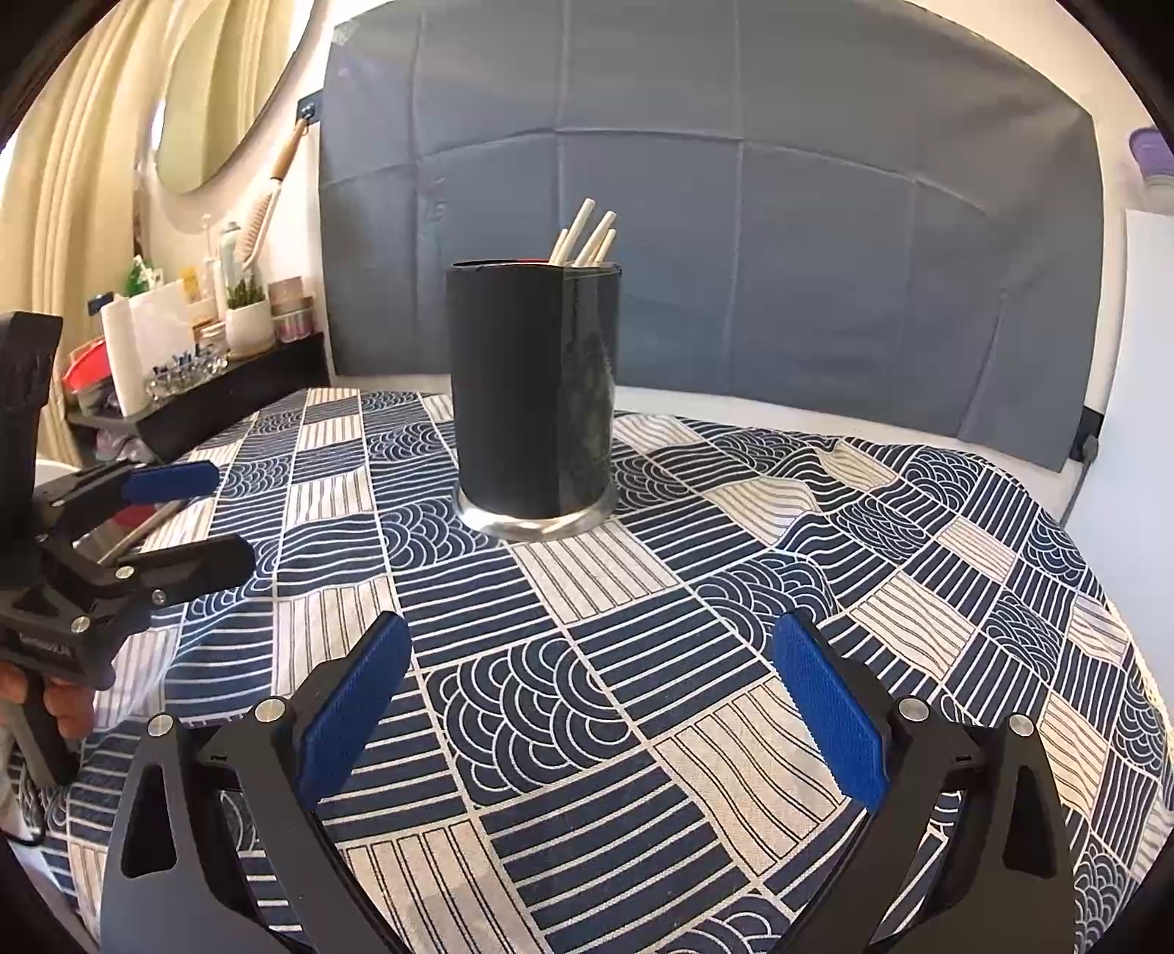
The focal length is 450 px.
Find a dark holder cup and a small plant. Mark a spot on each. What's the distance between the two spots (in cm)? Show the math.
Dark holder cup: pixel (532, 332), depth ≈ 22.2 cm
Small plant: pixel (246, 293), depth ≈ 46.7 cm
Gap in the image plane ≈ 50.5 cm
Depth gap = 46.7 - 22.2 = 24.5 cm
Straight-line distance = √(gap in the image plane² + depth gap²) = √(50.5² + 24.5²) = 56.1 cm
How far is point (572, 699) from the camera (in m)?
0.178
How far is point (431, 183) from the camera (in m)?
0.448
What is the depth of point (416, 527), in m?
0.281
